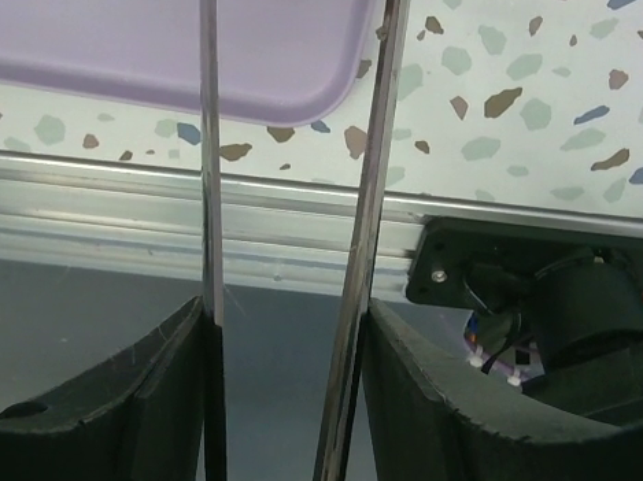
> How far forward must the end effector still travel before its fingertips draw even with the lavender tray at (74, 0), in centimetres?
Roughly 15.8 centimetres.
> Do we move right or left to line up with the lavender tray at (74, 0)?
Left!
